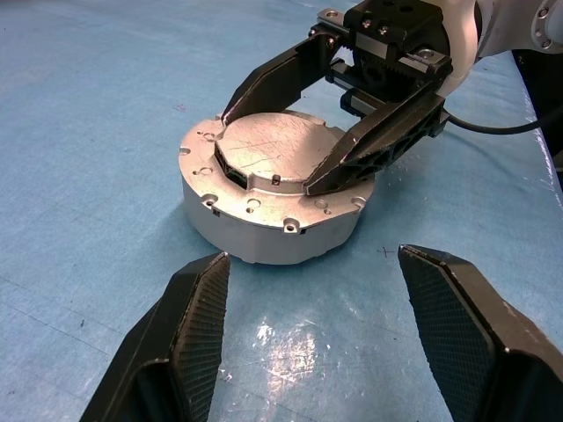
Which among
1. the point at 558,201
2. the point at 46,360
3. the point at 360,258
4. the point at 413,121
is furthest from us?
the point at 558,201

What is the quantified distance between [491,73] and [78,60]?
16.51 inches

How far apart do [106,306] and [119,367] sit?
89mm

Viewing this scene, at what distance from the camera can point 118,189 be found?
0.186 meters

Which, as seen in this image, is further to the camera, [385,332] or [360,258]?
[360,258]

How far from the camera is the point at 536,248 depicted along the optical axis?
195 mm

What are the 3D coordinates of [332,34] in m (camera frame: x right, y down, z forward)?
(0.025, -0.090, 0.171)

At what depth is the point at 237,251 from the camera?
151 millimetres

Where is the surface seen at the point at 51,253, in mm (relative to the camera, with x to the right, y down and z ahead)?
(-103, 18, 153)

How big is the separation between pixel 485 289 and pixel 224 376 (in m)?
0.096

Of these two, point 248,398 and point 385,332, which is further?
point 385,332

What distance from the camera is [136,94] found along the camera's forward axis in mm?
256

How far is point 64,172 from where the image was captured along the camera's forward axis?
0.189 metres

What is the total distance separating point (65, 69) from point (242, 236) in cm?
23.8

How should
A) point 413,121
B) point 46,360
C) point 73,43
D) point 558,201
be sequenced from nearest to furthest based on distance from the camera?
point 46,360, point 413,121, point 558,201, point 73,43

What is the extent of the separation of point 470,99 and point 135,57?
31.0 centimetres

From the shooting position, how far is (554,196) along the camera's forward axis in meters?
0.232

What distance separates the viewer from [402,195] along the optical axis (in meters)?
0.210

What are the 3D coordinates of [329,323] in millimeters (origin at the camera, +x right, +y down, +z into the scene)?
(20, 47, 147)

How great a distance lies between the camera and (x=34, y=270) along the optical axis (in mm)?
147

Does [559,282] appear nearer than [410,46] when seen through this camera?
No

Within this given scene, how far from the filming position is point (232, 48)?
13.44 inches

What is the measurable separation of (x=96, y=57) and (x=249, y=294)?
26.5 centimetres
